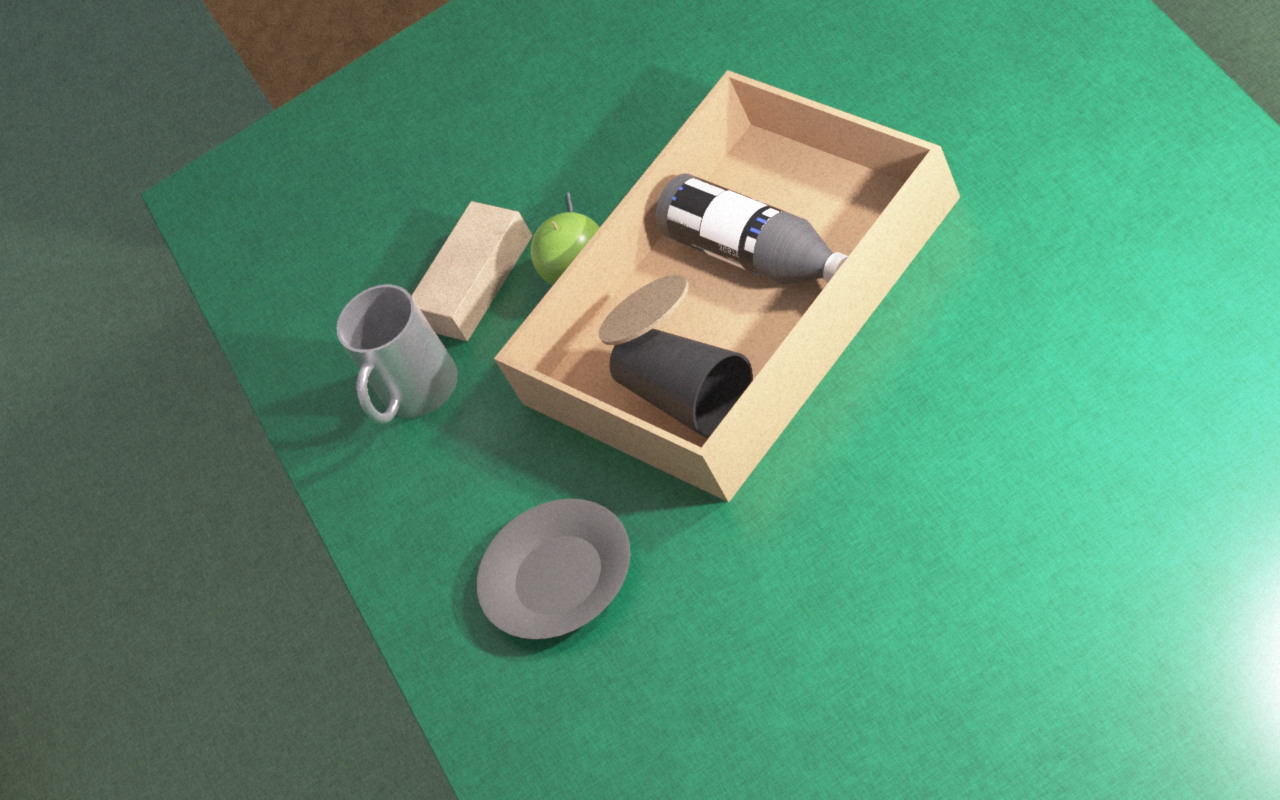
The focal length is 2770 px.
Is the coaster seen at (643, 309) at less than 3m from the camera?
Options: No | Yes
Yes
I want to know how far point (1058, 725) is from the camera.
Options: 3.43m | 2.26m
2.26m
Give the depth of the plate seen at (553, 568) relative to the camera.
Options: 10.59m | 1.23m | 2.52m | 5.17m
2.52m
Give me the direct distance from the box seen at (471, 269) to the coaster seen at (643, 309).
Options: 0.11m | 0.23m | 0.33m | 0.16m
0.23m
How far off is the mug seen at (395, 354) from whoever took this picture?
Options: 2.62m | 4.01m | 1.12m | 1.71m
2.62m
